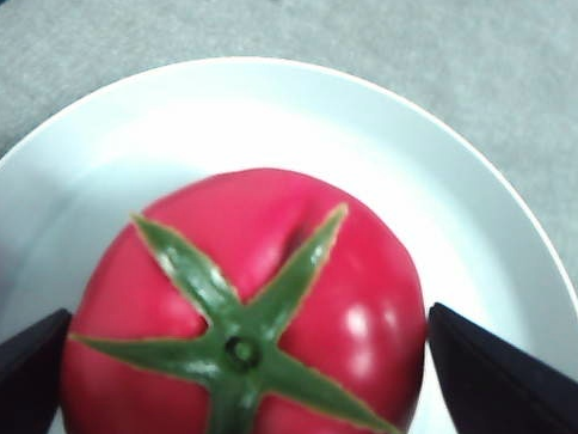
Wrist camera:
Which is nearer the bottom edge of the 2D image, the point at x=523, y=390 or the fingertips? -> The point at x=523, y=390.
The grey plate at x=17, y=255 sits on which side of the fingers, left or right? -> Left.
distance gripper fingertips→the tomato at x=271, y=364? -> Around 3.1 cm.
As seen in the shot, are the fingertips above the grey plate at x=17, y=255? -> No.
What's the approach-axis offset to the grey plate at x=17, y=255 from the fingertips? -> Around 3.6 cm.
